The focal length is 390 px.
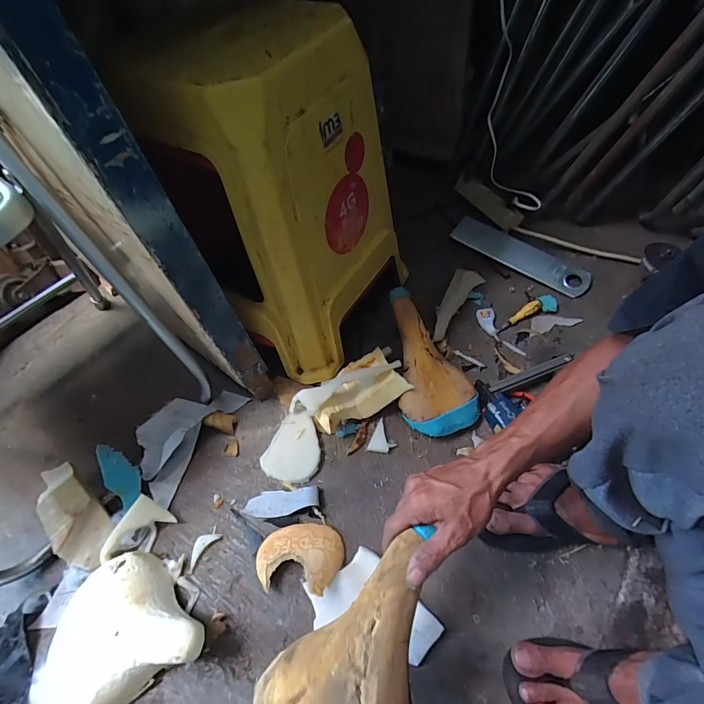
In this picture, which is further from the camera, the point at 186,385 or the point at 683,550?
the point at 186,385

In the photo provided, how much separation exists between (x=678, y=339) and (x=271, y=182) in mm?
410

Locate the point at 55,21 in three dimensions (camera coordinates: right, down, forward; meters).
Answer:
(-0.225, -0.251, 0.292)

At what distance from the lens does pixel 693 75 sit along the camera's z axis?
0.66 metres

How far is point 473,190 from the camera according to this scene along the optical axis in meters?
1.00

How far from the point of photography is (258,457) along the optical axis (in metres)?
0.66

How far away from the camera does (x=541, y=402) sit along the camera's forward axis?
412 mm

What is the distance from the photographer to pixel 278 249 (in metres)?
0.53

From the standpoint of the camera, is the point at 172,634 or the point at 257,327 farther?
the point at 257,327

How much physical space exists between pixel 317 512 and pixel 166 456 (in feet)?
0.89

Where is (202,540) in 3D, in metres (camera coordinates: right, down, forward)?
(-0.227, 0.286, 0.585)

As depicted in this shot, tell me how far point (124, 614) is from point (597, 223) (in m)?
1.17

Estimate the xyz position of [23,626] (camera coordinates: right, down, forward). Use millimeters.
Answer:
(-458, 383, 537)

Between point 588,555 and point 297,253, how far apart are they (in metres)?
0.60

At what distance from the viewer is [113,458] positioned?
0.65 m

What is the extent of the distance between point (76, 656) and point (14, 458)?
15.31 inches

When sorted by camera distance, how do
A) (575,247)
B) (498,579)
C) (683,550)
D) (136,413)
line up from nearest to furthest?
1. (683,550)
2. (498,579)
3. (136,413)
4. (575,247)

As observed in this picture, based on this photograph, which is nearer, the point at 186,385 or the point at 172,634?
the point at 172,634

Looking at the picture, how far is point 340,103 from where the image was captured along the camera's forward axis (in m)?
0.50

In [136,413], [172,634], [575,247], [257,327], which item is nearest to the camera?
[172,634]

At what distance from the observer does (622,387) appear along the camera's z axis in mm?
257

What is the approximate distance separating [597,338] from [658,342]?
56.3cm

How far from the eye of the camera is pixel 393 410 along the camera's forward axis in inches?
26.79
